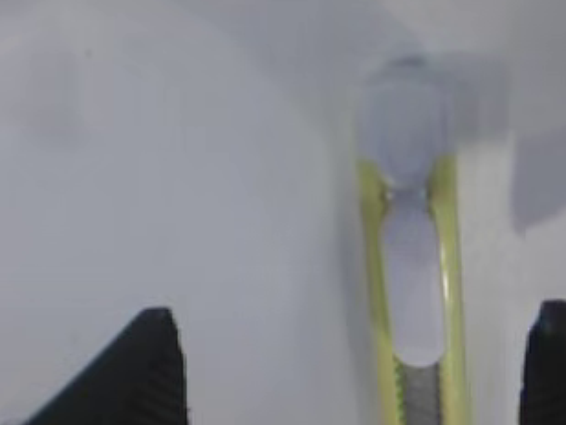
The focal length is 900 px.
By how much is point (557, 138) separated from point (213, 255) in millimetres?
62

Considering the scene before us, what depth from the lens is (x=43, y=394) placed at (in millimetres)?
175

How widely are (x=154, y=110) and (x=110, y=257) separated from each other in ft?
0.094

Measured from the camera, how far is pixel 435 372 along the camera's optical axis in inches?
5.94

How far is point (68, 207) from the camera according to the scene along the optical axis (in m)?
0.159

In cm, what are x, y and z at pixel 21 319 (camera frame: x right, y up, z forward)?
(-4.7, -1.9, 16.9)

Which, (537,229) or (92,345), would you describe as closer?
(537,229)

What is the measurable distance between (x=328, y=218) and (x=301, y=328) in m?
0.022

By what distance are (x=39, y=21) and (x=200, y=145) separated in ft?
0.106

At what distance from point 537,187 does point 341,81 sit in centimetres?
3.7

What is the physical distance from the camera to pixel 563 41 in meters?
0.134

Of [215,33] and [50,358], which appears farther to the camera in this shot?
[50,358]

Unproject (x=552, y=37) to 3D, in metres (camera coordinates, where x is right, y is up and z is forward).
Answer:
(0.041, 0.027, 0.134)

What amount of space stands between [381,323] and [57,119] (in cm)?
6.3

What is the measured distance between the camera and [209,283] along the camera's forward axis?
0.161m

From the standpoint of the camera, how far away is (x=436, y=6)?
0.135m

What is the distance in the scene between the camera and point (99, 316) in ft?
0.546

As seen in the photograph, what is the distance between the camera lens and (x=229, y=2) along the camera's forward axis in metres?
0.140

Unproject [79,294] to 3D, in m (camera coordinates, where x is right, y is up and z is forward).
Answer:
(-0.036, -0.014, 0.165)

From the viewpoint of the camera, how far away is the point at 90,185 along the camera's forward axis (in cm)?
15.6

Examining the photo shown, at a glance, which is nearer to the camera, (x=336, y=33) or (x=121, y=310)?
(x=336, y=33)
